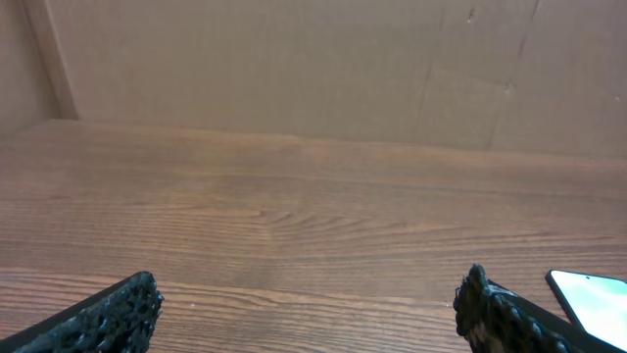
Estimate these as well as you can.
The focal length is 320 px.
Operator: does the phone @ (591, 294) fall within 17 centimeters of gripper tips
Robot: no
